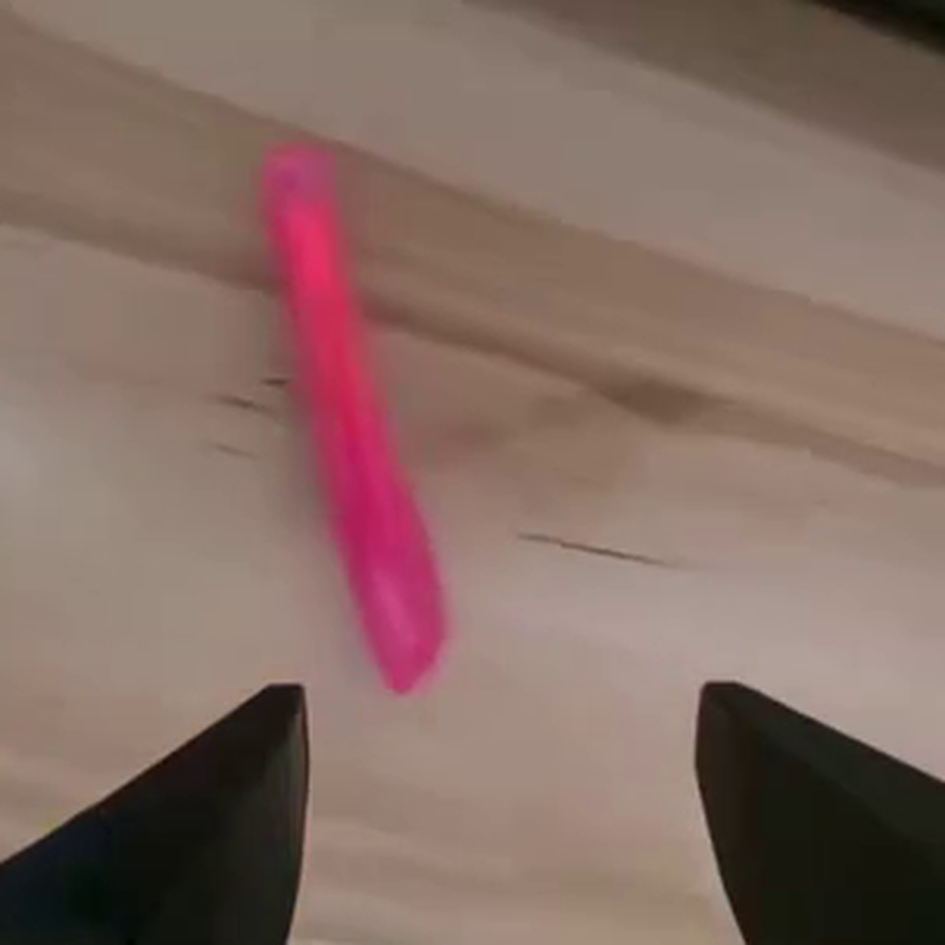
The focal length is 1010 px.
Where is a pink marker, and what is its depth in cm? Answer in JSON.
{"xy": [372, 509], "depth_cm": 16.6}
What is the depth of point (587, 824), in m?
0.192
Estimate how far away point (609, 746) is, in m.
0.188
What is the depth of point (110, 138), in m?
0.151
